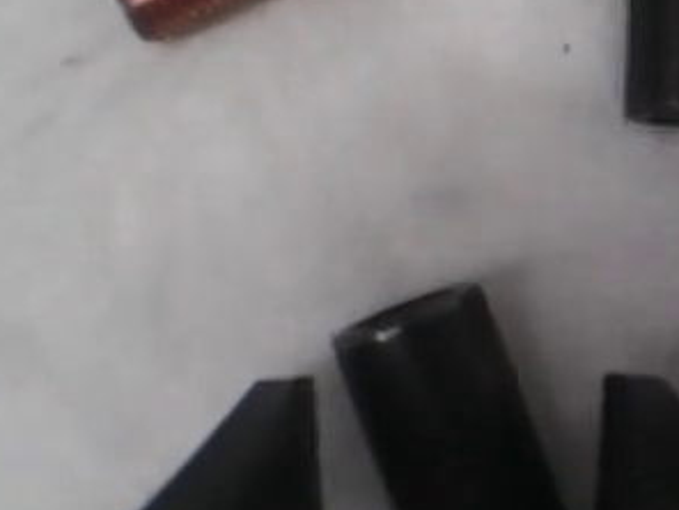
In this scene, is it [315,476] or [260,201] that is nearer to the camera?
[315,476]

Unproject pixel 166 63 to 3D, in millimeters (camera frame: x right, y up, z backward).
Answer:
(-21, 23, -139)

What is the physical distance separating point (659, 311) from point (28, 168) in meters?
0.08

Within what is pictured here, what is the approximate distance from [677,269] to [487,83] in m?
0.03

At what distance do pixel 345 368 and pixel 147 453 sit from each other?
0.087 feet

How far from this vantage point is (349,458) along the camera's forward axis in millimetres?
141

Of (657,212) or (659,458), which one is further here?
(657,212)

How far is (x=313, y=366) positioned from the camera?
140mm

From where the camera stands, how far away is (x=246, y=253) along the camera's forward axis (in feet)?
0.46

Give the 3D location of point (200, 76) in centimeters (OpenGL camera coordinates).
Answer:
(-1.7, 2.2, -13.9)

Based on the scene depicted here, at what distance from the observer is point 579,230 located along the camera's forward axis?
5.52 inches

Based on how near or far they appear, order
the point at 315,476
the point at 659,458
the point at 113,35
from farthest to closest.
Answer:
the point at 113,35 → the point at 315,476 → the point at 659,458

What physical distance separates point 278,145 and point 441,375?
0.116 feet

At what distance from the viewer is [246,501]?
3.65 inches

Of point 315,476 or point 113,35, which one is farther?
point 113,35

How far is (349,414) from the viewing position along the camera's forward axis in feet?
0.46

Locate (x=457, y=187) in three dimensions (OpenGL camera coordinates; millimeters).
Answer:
(15, 8, -140)

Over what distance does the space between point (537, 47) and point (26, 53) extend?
0.06m

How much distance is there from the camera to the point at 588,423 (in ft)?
0.46

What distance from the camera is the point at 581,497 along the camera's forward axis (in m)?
0.14

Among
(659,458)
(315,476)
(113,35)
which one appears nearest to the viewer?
(659,458)

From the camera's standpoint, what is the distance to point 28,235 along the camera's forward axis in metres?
0.14

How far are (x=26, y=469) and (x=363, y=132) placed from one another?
0.06 metres
